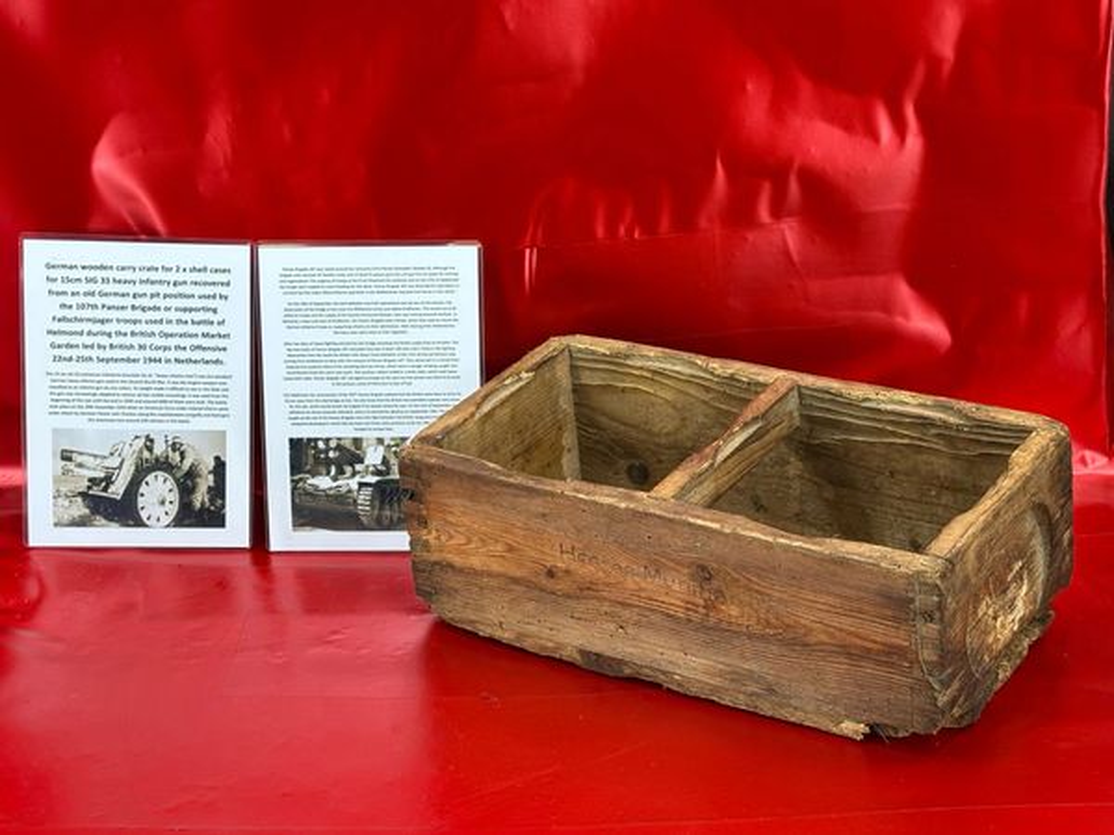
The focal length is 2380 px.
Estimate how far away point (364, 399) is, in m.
2.719
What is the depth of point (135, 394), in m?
2.756
